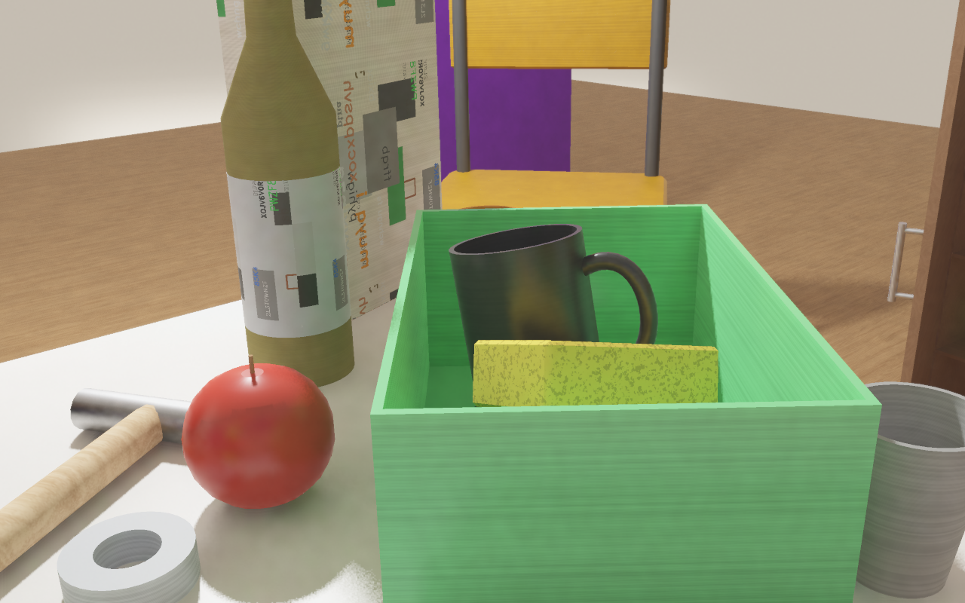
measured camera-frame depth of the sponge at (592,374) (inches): 17
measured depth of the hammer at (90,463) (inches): 21
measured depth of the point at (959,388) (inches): 71
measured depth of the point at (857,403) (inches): 14
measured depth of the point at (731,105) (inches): 210
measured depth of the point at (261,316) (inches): 25
